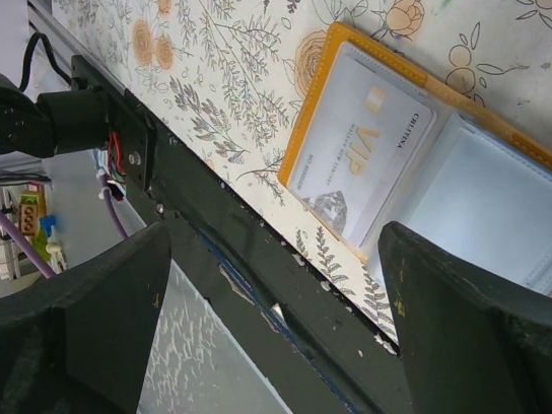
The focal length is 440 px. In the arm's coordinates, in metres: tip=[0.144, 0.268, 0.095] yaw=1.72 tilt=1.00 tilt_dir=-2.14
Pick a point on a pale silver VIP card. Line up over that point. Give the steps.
Pale silver VIP card: at (369, 125)
Going straight down, the gripper lands at: (406, 183)
Error right in the picture ~ -0.022 m
Error up in the picture ~ 0.023 m
Picture right, in the arm's axes = (cos(yaw), sin(yaw)) = (cos(1.72), sin(1.72)) = (-0.149, 0.989)
Picture up, in the arm's axes = (-sin(yaw), cos(yaw)) = (-0.989, -0.149)
Move = error right * picture right + error up * picture up = -0.022 * (-0.149, 0.989) + 0.023 * (-0.989, -0.149) = (-0.019, -0.025) m
Target = tip + move = (0.144, 0.268) + (-0.019, -0.025) = (0.125, 0.243) m
Distance to move = sqrt((-0.019)**2 + (-0.025)**2) = 0.031 m
Lined up to begin with (within 0.02 m)? 0.031 >= 0.02, so no
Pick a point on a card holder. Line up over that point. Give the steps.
Card holder: at (471, 185)
Going straight down, the gripper lands at: (406, 183)
Error right in the picture ~ 0.029 m
Error up in the picture ~ 0.006 m
Picture right, in the arm's axes = (cos(yaw), sin(yaw)) = (cos(1.72), sin(1.72)) = (-0.149, 0.989)
Picture up, in the arm's axes = (-sin(yaw), cos(yaw)) = (-0.989, -0.149)
Move = error right * picture right + error up * picture up = 0.029 * (-0.149, 0.989) + 0.006 * (-0.989, -0.149) = (-0.010, 0.028) m
Target = tip + move = (0.144, 0.268) + (-0.010, 0.028) = (0.134, 0.296) m
Distance to move = sqrt((-0.010)**2 + 0.028**2) = 0.030 m
Lined up to begin with (within 0.02 m)? 0.030 >= 0.02, so no
